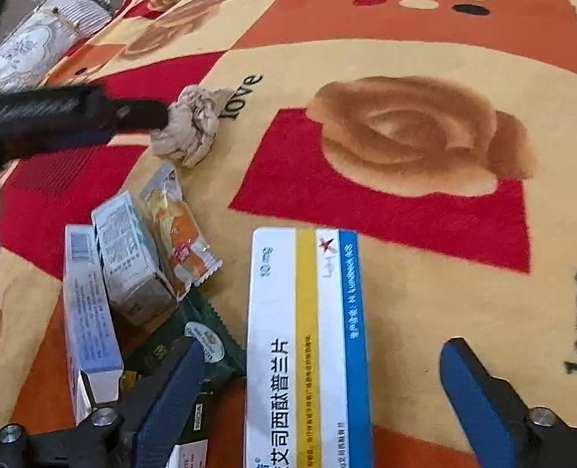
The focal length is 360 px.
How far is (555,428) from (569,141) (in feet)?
0.57

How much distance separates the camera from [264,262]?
137 mm

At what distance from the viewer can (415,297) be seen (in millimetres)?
141

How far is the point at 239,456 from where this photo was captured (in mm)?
125

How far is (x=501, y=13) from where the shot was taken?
24.5 cm

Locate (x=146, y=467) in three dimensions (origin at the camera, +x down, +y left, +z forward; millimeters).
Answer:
(51, 33, 63)

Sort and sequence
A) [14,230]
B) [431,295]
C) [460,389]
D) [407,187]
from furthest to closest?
[14,230], [407,187], [431,295], [460,389]

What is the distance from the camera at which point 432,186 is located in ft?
0.55

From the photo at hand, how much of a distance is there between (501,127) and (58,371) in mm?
297

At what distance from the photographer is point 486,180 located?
161 millimetres

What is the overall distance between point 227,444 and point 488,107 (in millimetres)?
227

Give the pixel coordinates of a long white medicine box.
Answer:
(310, 389)

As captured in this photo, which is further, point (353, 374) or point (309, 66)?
point (309, 66)

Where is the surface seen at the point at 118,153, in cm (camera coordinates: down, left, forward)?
(-6.7, 14.1, 27.1)

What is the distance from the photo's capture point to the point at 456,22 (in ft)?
0.81

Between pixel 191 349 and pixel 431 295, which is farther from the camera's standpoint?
pixel 431 295

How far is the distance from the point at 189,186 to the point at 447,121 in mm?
160

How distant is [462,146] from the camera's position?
0.578 ft
